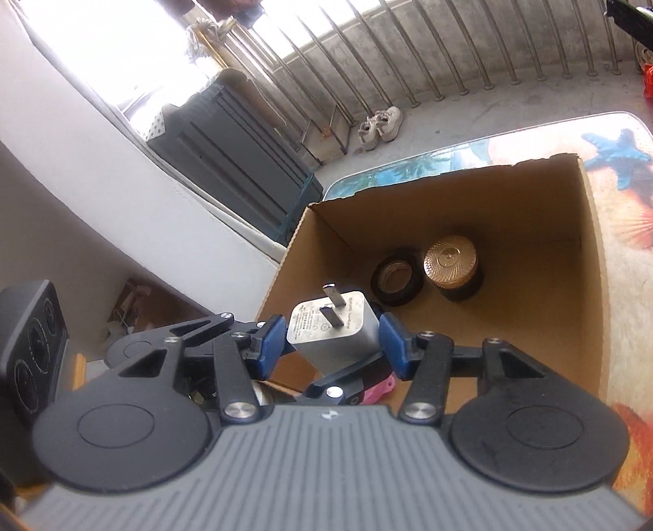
Which would a lidar pulse from the camera bounce back from later: the white plug adapter near (334, 331) or the black tape roll near (398, 279)?
[a] the black tape roll
[b] the white plug adapter
a
Would the ribbed gold lid near (452, 260) get closer to the centre if the camera's view shifted right?
[a] no
[b] yes
b
Assuming they are the same real size, which would fill more of this camera's frame, the ribbed gold lid near (452, 260) or the white plug adapter near (334, 331)?
[a] the white plug adapter
[b] the ribbed gold lid
a
